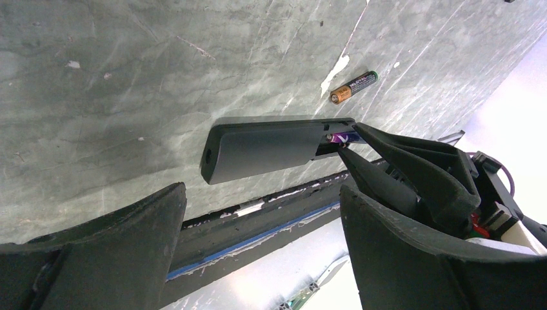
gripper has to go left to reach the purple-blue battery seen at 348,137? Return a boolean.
false

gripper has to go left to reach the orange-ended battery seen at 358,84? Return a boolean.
false

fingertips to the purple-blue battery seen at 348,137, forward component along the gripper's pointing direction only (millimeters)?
86 mm

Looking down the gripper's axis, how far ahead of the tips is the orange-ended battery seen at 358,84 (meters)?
0.094 m

